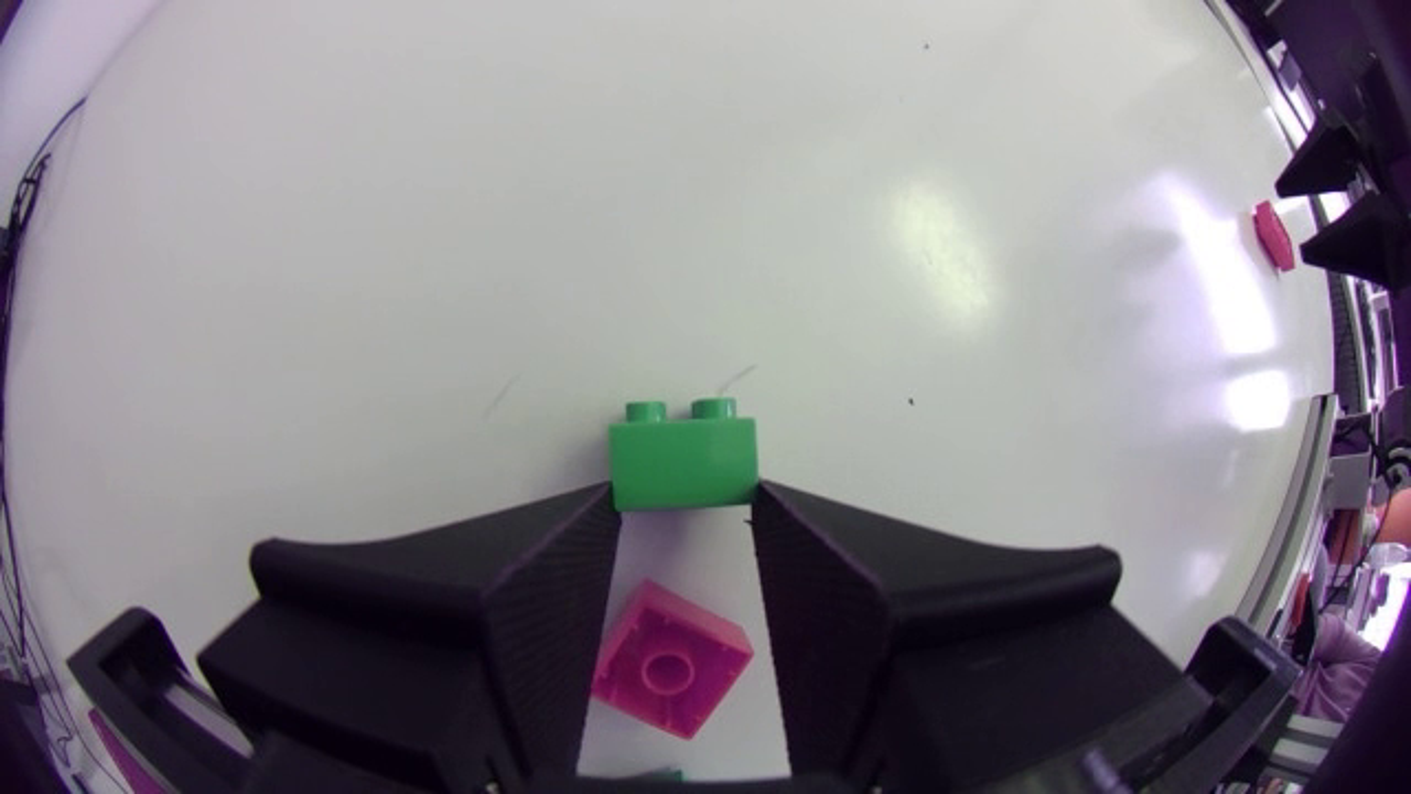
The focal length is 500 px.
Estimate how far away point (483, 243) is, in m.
0.142
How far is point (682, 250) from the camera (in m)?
0.144
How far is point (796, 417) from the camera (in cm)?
13.9
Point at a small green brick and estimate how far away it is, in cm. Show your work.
Pixel: (684, 459)
Endpoints: (612, 458), (755, 450)
Size in pixels = √((755 − 612)² + (458 − 450)²) = 143 px
True size ≈ 3.0 cm
Distance = focal length × true size ÷ size in pixels = 500 × 3.0 ÷ 143 = 10.5 cm
